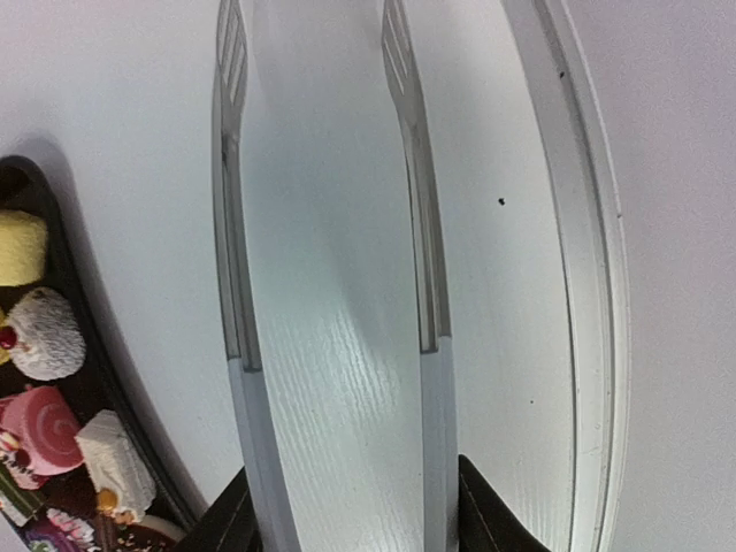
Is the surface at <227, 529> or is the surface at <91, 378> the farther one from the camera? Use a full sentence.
Seen from the camera, of the surface at <227, 529> and the surface at <91, 378> the further one is the surface at <91, 378>.
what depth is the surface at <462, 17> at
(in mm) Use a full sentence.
The camera sees the surface at <462, 17> at a depth of 154 millimeters.
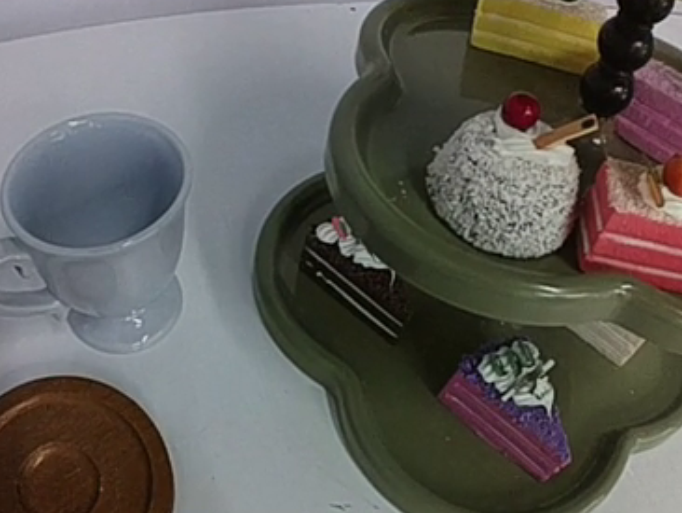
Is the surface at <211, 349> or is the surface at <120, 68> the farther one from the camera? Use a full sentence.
Seen from the camera, of the surface at <211, 349> and the surface at <120, 68> the further one is the surface at <120, 68>.
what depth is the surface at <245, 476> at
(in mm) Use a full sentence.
The camera sees the surface at <245, 476> at a depth of 285 millimeters.
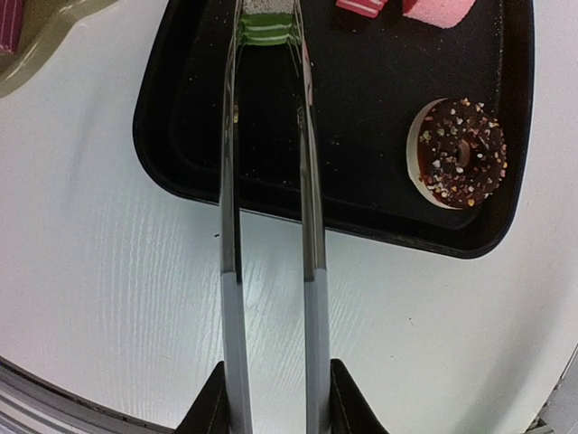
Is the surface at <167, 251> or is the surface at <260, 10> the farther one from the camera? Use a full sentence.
Seen from the camera, of the surface at <167, 251> and the surface at <260, 10> the further one is the surface at <167, 251>.
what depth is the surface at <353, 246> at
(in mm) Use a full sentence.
The camera sees the surface at <353, 246> at a depth of 188 millimeters.
